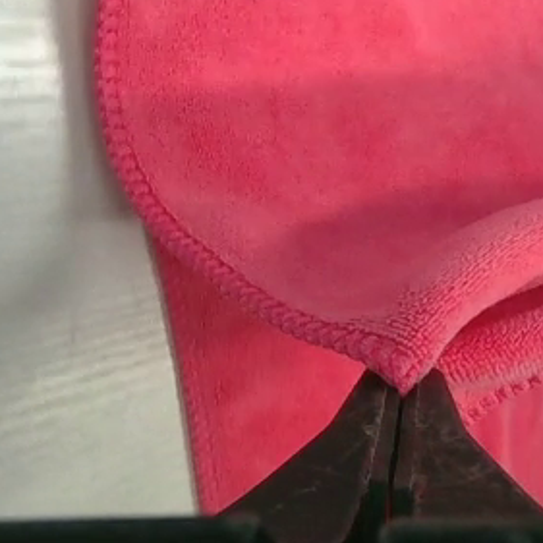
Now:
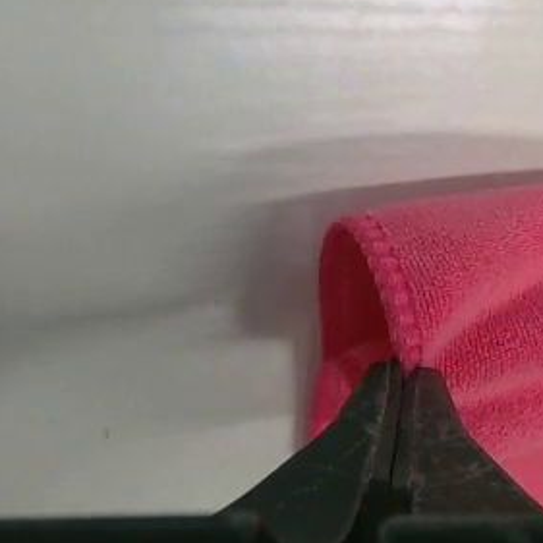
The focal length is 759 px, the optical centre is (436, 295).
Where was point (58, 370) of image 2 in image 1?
out of view
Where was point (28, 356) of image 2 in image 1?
out of view
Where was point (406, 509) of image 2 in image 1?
on the gripper
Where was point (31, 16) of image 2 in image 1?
out of view
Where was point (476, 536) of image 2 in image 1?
on the gripper
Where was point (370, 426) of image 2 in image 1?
on the gripper
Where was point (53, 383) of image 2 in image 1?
out of view
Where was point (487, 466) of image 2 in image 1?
on the gripper
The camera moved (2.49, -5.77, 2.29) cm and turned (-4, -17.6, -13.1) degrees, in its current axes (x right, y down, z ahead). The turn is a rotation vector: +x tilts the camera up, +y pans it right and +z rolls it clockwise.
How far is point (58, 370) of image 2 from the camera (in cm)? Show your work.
In image 1: out of view, so can't triangulate
Depth by eye ≈ 15.5 cm
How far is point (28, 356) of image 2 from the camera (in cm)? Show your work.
In image 1: out of view, so can't triangulate
Depth by eye ≈ 15.1 cm
